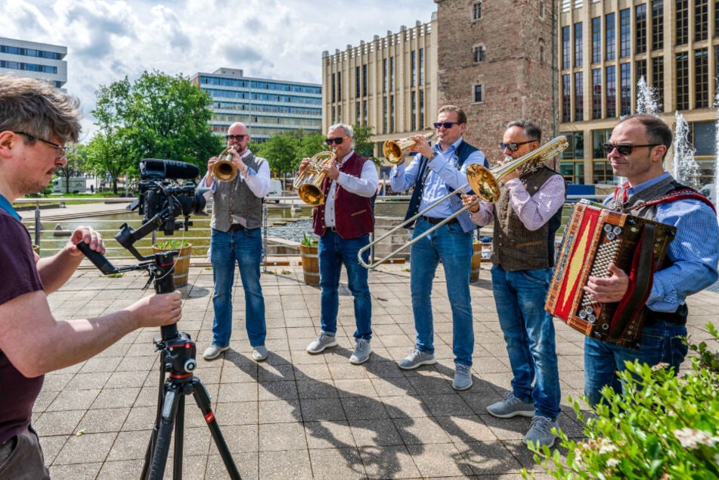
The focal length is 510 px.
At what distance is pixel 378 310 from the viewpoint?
6.88 m

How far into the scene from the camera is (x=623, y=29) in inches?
1989

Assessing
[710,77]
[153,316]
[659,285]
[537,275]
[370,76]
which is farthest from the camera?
[370,76]

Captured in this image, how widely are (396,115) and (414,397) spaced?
7176 cm

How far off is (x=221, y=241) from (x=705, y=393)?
4.36 m

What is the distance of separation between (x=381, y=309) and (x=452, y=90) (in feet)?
121

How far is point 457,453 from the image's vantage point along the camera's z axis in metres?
3.29

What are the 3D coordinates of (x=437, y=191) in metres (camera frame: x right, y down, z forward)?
(0.70, -0.44, 4.63)

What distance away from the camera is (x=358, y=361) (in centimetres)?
487

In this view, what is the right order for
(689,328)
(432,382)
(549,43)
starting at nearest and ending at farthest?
1. (432,382)
2. (689,328)
3. (549,43)

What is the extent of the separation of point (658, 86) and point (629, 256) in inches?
2203

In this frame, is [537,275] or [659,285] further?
[537,275]

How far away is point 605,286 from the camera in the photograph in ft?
7.95

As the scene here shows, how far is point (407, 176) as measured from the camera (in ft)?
16.7

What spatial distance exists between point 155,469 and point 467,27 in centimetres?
4142

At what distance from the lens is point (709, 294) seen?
8008 mm

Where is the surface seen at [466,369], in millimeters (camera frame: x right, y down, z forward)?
(909, 1099, 4379)

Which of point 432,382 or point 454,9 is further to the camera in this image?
point 454,9

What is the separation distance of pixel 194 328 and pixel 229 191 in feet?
6.07

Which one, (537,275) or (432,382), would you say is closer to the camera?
(537,275)

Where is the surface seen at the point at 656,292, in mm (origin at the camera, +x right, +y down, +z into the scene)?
(1383, 245, 2391)

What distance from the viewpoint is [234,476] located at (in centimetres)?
240

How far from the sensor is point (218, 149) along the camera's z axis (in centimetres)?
4694
